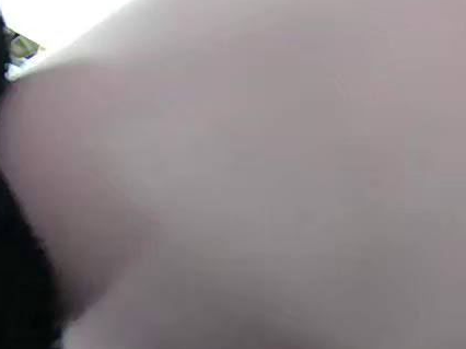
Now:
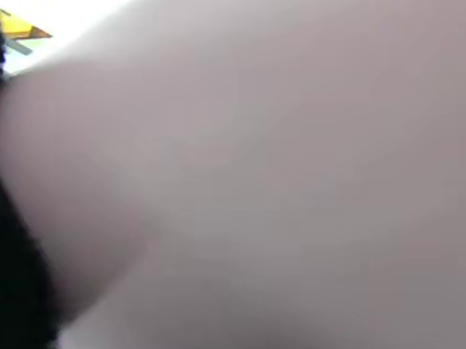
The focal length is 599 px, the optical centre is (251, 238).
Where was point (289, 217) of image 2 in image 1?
out of view
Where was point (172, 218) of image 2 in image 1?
moved
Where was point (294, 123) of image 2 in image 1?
out of view
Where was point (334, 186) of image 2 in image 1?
out of view
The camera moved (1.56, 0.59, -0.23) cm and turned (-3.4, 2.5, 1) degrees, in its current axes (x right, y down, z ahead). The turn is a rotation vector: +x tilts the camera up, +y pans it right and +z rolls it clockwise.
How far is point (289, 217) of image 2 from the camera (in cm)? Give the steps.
Match in image 1: out of view, so can't triangulate
Depth by eye: about 6.3 cm
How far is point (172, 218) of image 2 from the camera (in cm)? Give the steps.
Match in image 1: it moved, so can't triangulate
Depth by eye: about 6.7 cm
